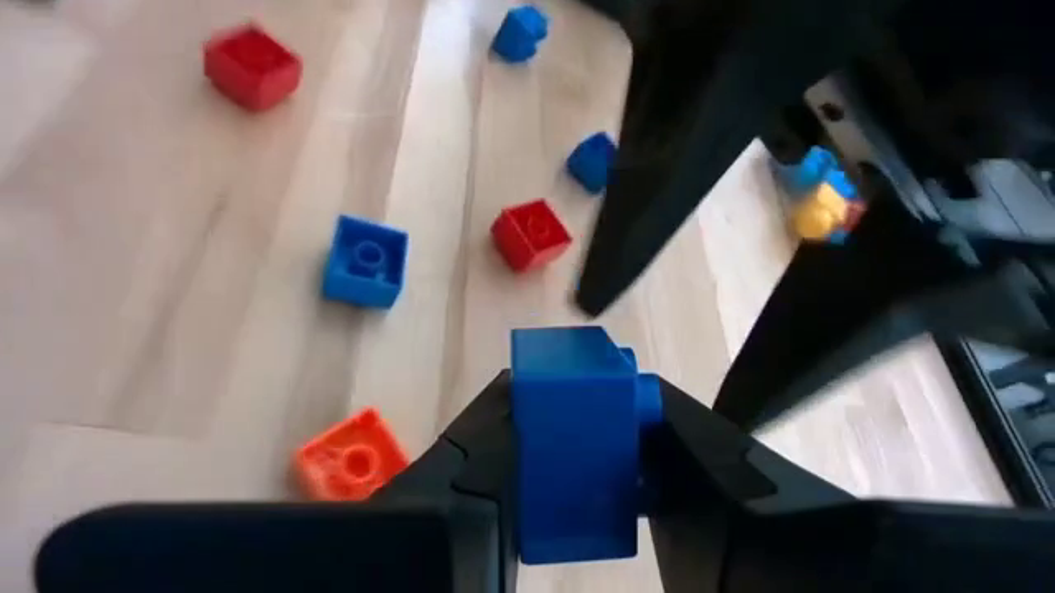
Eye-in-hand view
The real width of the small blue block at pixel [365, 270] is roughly 3 cm.
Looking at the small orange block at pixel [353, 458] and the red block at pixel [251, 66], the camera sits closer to the small orange block.
